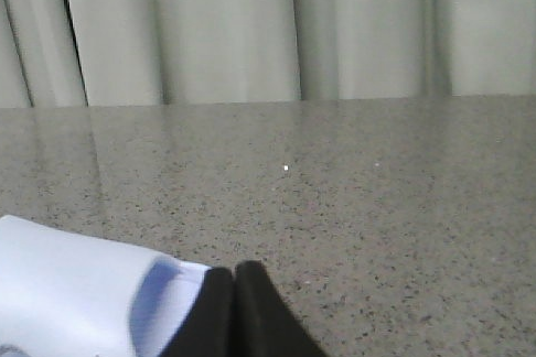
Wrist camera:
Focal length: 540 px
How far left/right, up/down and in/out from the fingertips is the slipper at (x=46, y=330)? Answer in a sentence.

It's 7.0 cm left, 6.1 cm down and 7.0 cm forward.

